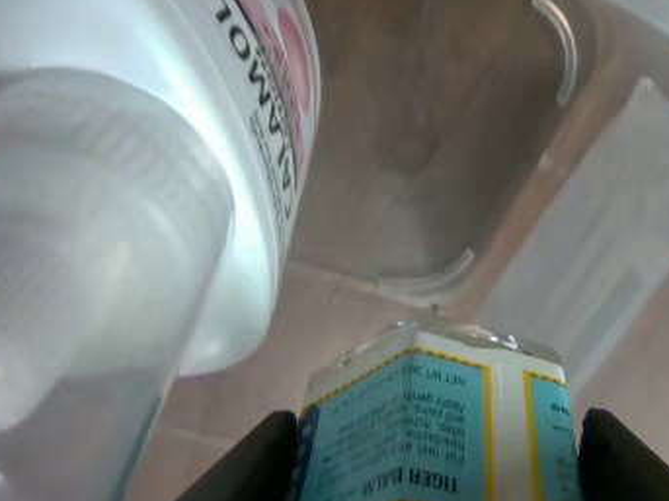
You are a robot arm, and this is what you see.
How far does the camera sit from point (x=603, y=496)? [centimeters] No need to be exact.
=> 8 centimeters
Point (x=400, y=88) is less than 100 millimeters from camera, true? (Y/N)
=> N
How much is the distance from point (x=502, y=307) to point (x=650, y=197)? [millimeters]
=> 68 millimeters
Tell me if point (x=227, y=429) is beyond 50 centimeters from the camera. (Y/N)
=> N
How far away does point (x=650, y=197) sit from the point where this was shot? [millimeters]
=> 130 millimeters
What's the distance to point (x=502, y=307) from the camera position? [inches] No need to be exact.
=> 7 inches
